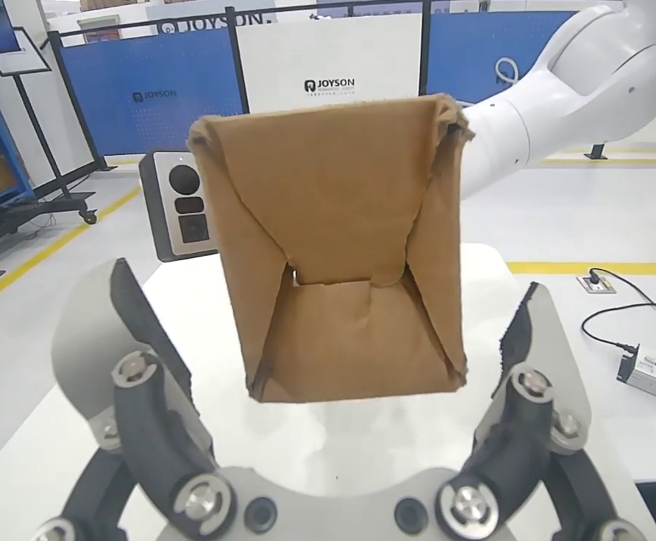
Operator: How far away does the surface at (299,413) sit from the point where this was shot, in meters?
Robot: 0.362 meters.
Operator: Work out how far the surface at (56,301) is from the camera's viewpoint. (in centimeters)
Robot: 159.3 centimeters.
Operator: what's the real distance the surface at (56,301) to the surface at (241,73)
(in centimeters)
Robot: 208.0 centimeters.
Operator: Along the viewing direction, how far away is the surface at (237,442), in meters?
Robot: 0.339 meters.
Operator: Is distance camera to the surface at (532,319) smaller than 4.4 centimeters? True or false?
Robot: False.
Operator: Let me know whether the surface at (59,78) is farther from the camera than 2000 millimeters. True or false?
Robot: True.
